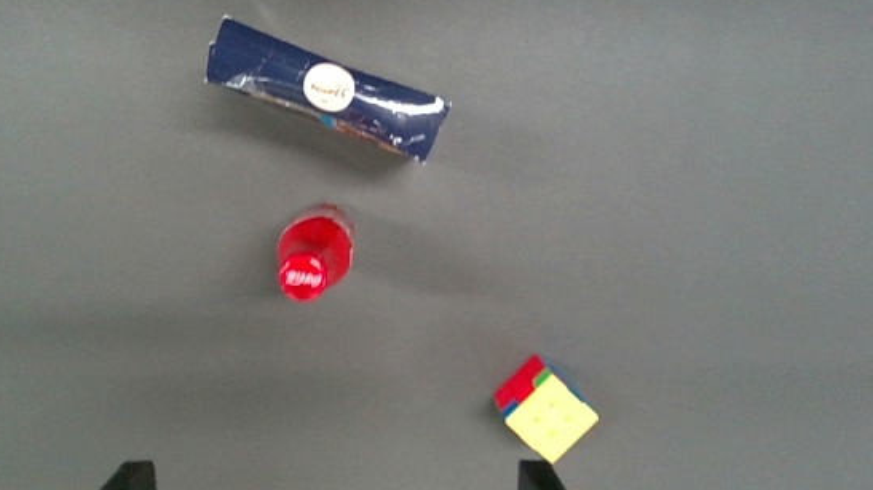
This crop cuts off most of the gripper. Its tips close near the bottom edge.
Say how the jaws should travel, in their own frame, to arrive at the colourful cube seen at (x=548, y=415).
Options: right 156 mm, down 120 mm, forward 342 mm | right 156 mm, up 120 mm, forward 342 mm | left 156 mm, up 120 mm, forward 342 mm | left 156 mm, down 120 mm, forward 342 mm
right 156 mm, down 120 mm, forward 342 mm
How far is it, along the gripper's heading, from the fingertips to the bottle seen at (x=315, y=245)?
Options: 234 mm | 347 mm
234 mm
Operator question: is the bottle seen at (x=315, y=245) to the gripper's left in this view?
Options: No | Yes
Yes
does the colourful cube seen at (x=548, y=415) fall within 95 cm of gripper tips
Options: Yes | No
Yes
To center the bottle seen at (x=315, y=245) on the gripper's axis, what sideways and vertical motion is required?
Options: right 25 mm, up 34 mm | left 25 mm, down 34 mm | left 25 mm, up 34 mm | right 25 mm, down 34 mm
left 25 mm, up 34 mm
